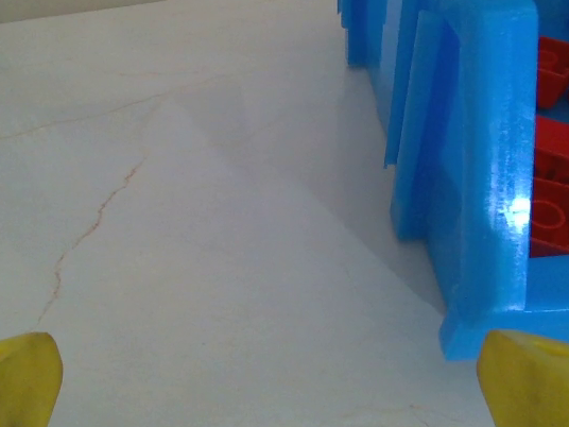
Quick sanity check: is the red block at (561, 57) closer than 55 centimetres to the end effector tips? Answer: yes
